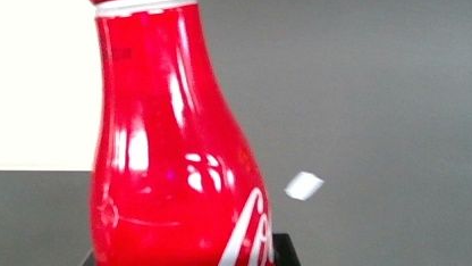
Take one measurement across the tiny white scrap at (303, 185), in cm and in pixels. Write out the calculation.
Physical size ≈ 3.1 cm
Edge pixels: (292, 197), (314, 175)
Size in pixels = √((314 − 292)² + (197 − 175)²) = 31 px
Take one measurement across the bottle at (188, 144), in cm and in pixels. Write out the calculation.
Physical size ≈ 4.0 cm
Edge pixels: (96, 153), (245, 139)
Size in pixels = √((245 − 96)² + (153 − 139)²) = 150 px
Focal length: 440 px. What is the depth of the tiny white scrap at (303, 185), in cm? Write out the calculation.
Depth = focal length × physical size / size in pixels = 440 × 3.1 / 31 = 44.0 cm
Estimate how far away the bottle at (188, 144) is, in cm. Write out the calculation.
Depth = focal length × physical size / size in pixels = 440 × 4.0 / 150 = 11.7 cm
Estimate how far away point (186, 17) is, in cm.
10.9
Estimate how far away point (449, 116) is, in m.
0.432
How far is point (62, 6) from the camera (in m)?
0.429
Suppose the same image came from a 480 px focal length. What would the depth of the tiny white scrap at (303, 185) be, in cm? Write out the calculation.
Depth = focal length × physical size / size in pixels = 480 × 3.1 / 31 = 48.0 cm
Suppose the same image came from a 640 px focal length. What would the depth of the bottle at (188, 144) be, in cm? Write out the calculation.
Depth = focal length × physical size / size in pixels = 640 × 4.0 / 150 = 17.1 cm
